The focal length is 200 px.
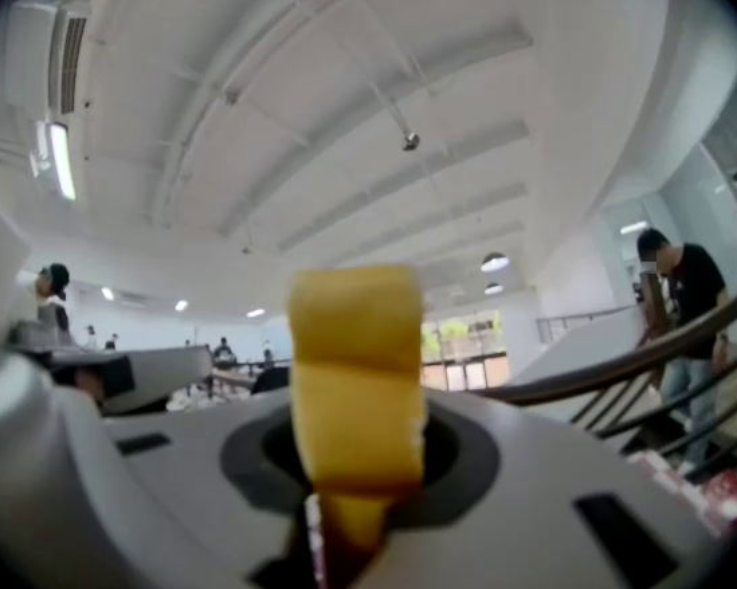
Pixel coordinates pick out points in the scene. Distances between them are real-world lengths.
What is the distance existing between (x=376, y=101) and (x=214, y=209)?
329.6 cm

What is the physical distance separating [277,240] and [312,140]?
2.967 metres

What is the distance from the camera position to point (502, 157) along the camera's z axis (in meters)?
2.749

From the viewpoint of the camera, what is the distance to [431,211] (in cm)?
431.0

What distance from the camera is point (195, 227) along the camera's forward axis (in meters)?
3.208

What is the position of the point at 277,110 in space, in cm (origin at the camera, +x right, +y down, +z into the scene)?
(-107.6, -218.4, 173.1)

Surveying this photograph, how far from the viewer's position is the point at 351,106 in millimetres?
1881

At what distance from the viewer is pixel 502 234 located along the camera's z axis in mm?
4924

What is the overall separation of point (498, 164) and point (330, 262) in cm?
495.4

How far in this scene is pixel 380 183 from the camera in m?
3.425

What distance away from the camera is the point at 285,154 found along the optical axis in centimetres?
240.2

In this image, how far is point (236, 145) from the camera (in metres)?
1.989

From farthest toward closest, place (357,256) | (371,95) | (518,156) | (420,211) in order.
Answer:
1. (357,256)
2. (420,211)
3. (518,156)
4. (371,95)

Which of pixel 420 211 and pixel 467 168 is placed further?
pixel 420 211

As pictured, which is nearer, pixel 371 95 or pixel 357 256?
pixel 371 95

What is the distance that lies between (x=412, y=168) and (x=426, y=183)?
0.412m

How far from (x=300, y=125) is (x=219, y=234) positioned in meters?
2.911

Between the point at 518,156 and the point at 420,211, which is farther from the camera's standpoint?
the point at 420,211

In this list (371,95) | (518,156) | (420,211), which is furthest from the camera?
(420,211)

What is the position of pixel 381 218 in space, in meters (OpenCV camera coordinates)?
(0.314, -1.742, 4.396)

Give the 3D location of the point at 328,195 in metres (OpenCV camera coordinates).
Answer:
(-0.752, -1.869, 3.491)

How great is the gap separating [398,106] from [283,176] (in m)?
1.877

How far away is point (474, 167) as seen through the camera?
9.835 feet
